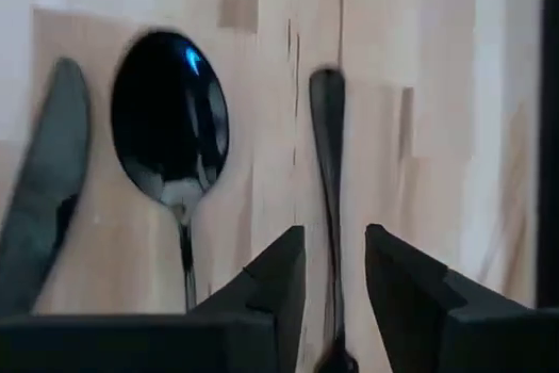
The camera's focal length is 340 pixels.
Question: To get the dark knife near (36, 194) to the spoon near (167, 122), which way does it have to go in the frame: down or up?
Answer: Up

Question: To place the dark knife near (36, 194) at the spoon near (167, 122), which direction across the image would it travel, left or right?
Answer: Right

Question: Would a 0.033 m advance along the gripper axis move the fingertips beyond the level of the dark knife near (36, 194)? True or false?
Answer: True

